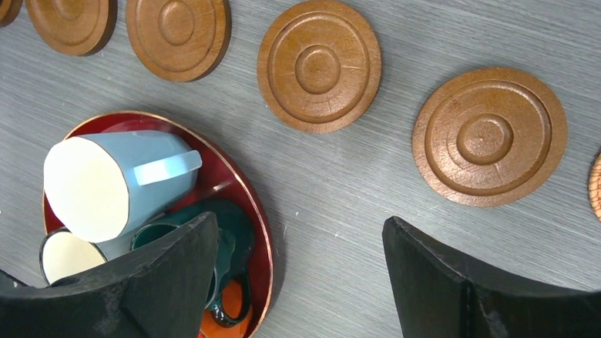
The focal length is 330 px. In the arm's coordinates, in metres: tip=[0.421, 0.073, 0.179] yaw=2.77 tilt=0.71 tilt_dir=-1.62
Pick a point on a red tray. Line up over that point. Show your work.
Red tray: at (223, 182)
Spot straight below the gripper: (349, 165)
Gap right in the picture ≈ -0.129 m
Gap up in the picture ≈ -0.024 m
Picture right, in the arm's axes = (cos(yaw), sin(yaw)) = (cos(2.77), sin(2.77)) = (-0.932, 0.363)
Picture up, in the arm's axes = (-sin(yaw), cos(yaw)) = (-0.363, -0.932)
Move = gap right × picture right + gap up × picture up = -0.129 × (-0.932, 0.363) + (-0.024) × (-0.363, -0.932) = (0.129, -0.024) m
Goal = tip + move = (0.421, 0.073) + (0.129, -0.024) = (0.550, 0.049) m
Distance to move = √(0.129² + (-0.024)²) = 0.131 m
Lined up already (within 0.02 m)? 0.131 ≥ 0.02, so no
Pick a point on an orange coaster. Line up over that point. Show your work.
Orange coaster: at (177, 22)
Spot straight below the gripper: (349, 165)
Gap right in the picture ≈ -0.165 m
Gap up in the picture ≈ 0.131 m
Picture right, in the arm's axes = (cos(yaw), sin(yaw)) = (cos(2.77), sin(2.77)) = (-0.932, 0.363)
Picture up, in the arm's axes = (-sin(yaw), cos(yaw)) = (-0.363, -0.932)
Move = gap right × picture right + gap up × picture up = -0.165 × (-0.932, 0.363) + 0.131 × (-0.363, -0.932) = (0.106, -0.182) m
Goal = tip + move = (0.421, 0.073) + (0.106, -0.182) = (0.527, -0.109) m
Distance to move = √(0.106² + (-0.182)²) = 0.211 m
Lined up already (within 0.02 m)? 0.211 ≥ 0.02, so no
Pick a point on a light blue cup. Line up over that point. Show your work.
Light blue cup: at (119, 175)
Spot straight below the gripper: (349, 165)
Gap right in the picture ≈ -0.151 m
Gap up in the picture ≈ 0.004 m
Picture right, in the arm's axes = (cos(yaw), sin(yaw)) = (cos(2.77), sin(2.77)) = (-0.932, 0.363)
Picture up, in the arm's axes = (-sin(yaw), cos(yaw)) = (-0.363, -0.932)
Move = gap right × picture right + gap up × picture up = -0.151 × (-0.932, 0.363) + 0.004 × (-0.363, -0.932) = (0.139, -0.059) m
Goal = tip + move = (0.421, 0.073) + (0.139, -0.059) = (0.560, 0.014) m
Distance to move = √(0.139² + (-0.059)²) = 0.151 m
Lined up already (within 0.02 m)? 0.151 ≥ 0.02, so no
